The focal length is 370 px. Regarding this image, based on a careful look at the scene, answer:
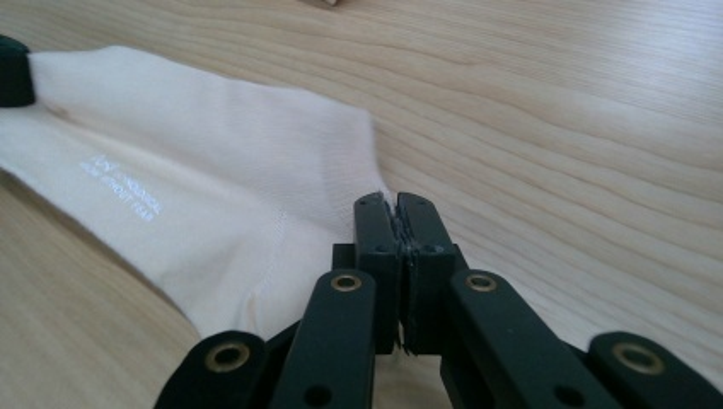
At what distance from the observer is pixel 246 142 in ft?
0.430

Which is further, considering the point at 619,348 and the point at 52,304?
the point at 52,304

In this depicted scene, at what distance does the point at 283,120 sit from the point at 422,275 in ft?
0.274

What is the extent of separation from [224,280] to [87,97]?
0.388 ft

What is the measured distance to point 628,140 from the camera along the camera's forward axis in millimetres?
129

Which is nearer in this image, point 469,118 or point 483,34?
point 469,118

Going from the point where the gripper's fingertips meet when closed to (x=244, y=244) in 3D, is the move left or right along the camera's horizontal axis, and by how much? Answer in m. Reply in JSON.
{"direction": "left", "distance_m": 0.044}

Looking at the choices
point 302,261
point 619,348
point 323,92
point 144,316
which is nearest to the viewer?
point 619,348

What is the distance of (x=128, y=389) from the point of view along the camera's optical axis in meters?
0.116

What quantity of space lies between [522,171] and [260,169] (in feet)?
0.299

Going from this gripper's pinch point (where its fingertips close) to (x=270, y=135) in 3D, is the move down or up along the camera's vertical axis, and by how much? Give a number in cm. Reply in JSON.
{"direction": "up", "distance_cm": 3.1}

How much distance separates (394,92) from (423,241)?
96 mm

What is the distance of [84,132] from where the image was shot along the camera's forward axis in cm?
16.3

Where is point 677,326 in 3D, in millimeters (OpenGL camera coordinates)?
(86, -33, -100)

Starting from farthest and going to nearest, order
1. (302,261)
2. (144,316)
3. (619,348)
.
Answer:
(144,316)
(302,261)
(619,348)

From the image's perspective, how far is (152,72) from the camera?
6.55 inches

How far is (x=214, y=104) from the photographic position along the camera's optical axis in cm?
14.8

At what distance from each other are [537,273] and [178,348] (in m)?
0.115

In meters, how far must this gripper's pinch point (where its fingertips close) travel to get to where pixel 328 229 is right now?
0.019

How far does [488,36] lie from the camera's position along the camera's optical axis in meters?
0.164

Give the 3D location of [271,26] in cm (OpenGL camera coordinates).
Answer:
(-4.7, 9.3, -19.3)

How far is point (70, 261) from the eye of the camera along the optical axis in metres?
0.144

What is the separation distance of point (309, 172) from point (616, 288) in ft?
0.325

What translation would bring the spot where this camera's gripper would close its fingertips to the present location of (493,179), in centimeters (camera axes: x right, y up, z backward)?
(3.8, 1.5, -1.8)

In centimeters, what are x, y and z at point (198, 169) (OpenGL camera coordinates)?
(-6.0, 1.3, -13.7)

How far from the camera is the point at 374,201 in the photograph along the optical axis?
0.312ft
